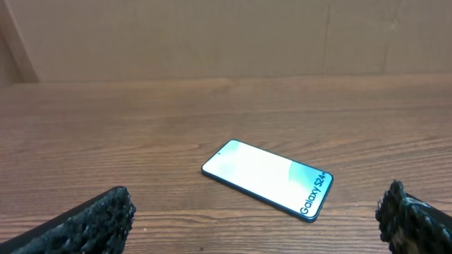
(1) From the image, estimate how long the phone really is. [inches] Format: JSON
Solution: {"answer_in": 6.2}
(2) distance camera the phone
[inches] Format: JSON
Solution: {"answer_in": 12.5}
